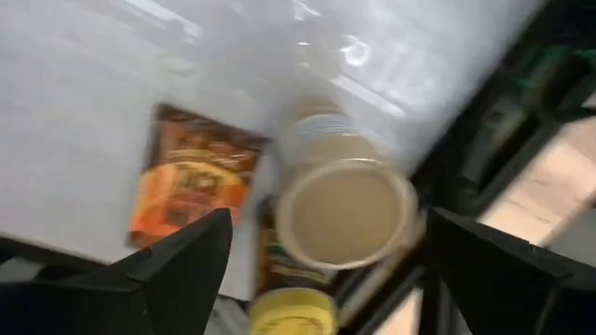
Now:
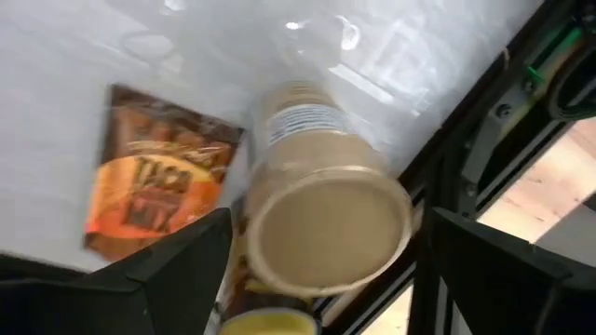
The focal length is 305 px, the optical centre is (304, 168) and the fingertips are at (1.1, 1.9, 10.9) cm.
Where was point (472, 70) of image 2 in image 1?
[467, 83]
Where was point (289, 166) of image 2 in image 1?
[311, 159]
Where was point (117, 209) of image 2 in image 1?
[158, 210]
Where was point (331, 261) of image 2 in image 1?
[344, 241]
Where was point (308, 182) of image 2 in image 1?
[326, 171]
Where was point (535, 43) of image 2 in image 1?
[519, 58]
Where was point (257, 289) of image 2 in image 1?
[284, 272]
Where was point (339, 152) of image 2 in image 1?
[350, 148]
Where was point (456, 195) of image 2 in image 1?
[457, 196]
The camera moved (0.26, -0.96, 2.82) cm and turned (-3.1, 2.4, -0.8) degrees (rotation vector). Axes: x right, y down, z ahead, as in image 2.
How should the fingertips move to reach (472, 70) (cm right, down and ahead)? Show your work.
In image 1: (467, 83)
Lens distortion: small
Without the rotation = (467, 83) rotated by (3.1, -2.4, 0.8) degrees = (455, 69)
Disparity in x = 455 − 472 = -17 px
Pixels from centre = 455 − 304 = 151 px
Depth = (focal length × move right − pixels from centre × move ahead) ÷ disparity = (305 × 0.26 − 151 × 2.82) ÷ (-17) = (79.3 − 425.82) ÷ (-17) = -346.52 ÷ (-17) = 20.4 cm
Right of the camera ≈ 11.4 cm
Down from the camera ≈ -6.6 cm
From the fingertips = (right, down, depth) − fingertips = (11.4, -6.6, 20.4) − (1.1, 1.9, 10.9) = (10.3, -8.5, 9.5) cm
Would closing now pinch that exact spot? no
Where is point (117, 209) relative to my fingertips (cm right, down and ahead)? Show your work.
In image 1: (158, 210)
Lens distortion: small
Without the rotation = (158, 210) rotated by (3.1, -2.4, 0.8) degrees = (142, 192)
Disparity in x = 142 − 117 = 25 px
Pixels from centre = 142 − 304 = -162 px
Depth = (focal length × move right − pixels from centre × move ahead) ÷ disparity = (305 × 0.26 − (-162) × 2.82) ÷ 25 = (79.3 − (-456.84)) ÷ 25 = 536.14 ÷ 25 = 21.4 cm
Right of the camera ≈ -13.3 cm
Down from the camera ≈ 3.0 cm
From the fingertips = (right, down, depth) − fingertips = (-13.3, 3.0, 21.4) − (1.1, 1.9, 10.9) = (-14.4, 1.1, 10.5) cm
Would closing now pinch that exact spot? no
